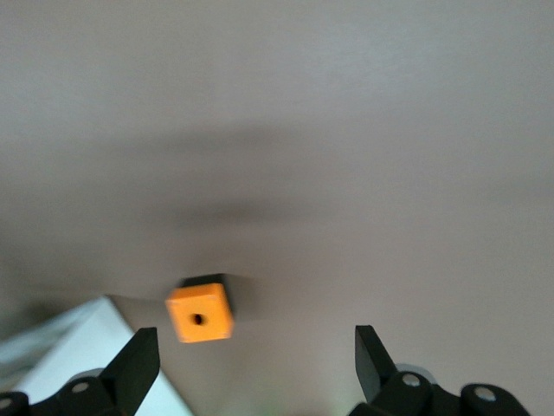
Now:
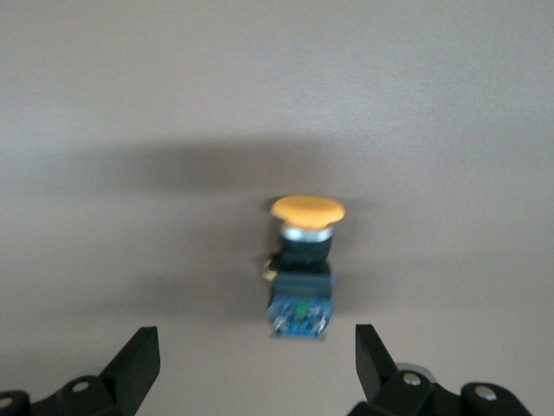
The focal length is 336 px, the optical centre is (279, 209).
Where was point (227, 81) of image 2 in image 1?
[364, 16]
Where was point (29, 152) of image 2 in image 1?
[269, 53]
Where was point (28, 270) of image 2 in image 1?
[262, 113]
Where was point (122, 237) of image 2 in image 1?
[308, 94]
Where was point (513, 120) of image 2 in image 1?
[499, 29]
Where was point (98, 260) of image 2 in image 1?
[296, 106]
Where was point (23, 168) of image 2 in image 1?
[266, 61]
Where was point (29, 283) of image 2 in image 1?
[262, 120]
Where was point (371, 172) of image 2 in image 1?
[428, 58]
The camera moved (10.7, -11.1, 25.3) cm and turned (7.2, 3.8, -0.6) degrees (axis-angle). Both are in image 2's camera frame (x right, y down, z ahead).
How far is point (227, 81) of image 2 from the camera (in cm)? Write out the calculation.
Same point in image 1: (364, 16)
Lens distortion: small
Corrected for the turn = (364, 16) rotated by (-7.2, -3.8, 0.6) degrees = (338, 72)
Disparity in x = 338 - 227 = 111 px
Pixels from centre = 338 - 279 = 59 px
Depth = (focal length * move right - pixels from centre * move ahead) / disparity = (336 * 10.7 - 59 * 25.3) / 111 = (3595.2 - 1492.7) / 111 = 2102.5 / 111 = 18.9 cm
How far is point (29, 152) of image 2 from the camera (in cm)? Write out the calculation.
Same point in image 1: (269, 53)
Lens distortion: small
Corrected for the turn = (269, 53) rotated by (-7.2, -3.8, 0.6) degrees = (249, 101)
Disparity in x = 249 - 29 = 220 px
Pixels from centre = 249 - 279 = -30 px
Depth = (focal length * move right - pixels from centre * move ahead) / disparity = (336 * 10.7 - (-30) * 25.3) / 220 = (3595.2 - (-759)) / 220 = 4354.2 / 220 = 19.8 cm
